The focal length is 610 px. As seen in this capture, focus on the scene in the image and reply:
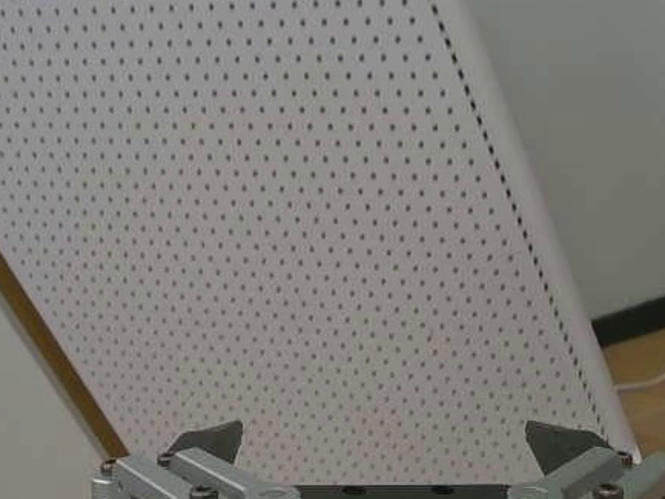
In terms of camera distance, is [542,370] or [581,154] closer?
[542,370]

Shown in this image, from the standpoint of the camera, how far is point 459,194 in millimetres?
568

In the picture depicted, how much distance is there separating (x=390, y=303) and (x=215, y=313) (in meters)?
0.20

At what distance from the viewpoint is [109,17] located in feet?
1.96

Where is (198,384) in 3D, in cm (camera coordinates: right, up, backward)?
(-15.2, -15.4, -68.6)

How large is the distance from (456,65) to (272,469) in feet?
1.54

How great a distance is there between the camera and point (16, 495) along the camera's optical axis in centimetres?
79.0

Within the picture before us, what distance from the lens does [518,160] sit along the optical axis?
550 millimetres

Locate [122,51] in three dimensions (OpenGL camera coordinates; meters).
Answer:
(-0.203, 0.190, -0.604)

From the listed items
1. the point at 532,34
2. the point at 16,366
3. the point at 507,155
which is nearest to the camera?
the point at 507,155

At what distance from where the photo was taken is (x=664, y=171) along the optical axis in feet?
3.29

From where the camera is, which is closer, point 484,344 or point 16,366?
point 484,344

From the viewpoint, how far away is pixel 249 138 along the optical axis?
1.968 ft

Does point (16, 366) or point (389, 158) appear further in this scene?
point (16, 366)

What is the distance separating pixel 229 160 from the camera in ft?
2.00

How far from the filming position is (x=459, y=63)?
21.24 inches

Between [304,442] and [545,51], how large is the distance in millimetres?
723

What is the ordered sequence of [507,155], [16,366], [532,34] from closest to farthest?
1. [507,155]
2. [16,366]
3. [532,34]

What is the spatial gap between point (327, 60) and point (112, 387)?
0.45 metres

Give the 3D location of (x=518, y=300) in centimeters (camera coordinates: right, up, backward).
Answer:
(18.1, -5.0, -58.3)

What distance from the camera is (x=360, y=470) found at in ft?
2.16

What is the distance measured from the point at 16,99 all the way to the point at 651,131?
917mm

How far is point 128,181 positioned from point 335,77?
24.5 cm
